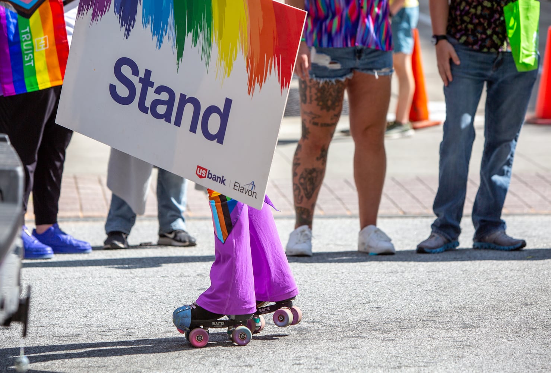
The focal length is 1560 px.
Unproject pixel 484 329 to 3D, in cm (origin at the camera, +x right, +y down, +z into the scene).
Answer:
(86, 59, 646)

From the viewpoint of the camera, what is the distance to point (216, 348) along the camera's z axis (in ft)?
19.9

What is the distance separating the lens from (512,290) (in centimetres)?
759

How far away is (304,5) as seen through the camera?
852cm

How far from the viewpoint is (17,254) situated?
15.1ft

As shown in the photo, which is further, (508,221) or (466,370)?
(508,221)

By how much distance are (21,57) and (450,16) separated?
8.13 ft

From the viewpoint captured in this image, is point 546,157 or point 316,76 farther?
point 546,157

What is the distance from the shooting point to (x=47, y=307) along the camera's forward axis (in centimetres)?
707

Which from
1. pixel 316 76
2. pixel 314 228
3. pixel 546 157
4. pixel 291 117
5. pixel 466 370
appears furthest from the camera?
pixel 291 117

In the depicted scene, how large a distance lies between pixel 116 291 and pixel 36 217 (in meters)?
1.51

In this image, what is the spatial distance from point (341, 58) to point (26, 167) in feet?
5.93

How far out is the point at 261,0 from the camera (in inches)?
220

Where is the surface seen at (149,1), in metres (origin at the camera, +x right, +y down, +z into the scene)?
(-0.47, -0.69, 5.82)

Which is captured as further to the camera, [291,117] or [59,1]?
[291,117]

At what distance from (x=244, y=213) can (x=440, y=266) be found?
8.89 ft

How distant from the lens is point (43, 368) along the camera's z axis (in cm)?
566

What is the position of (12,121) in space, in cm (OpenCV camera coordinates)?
(-140, -35, 830)

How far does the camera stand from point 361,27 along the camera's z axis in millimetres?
8508

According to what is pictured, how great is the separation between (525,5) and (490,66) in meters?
0.39

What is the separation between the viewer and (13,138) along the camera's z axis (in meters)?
8.33

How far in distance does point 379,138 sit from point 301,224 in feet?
2.24

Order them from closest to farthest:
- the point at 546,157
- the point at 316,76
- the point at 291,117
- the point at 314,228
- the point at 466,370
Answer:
1. the point at 466,370
2. the point at 316,76
3. the point at 314,228
4. the point at 546,157
5. the point at 291,117
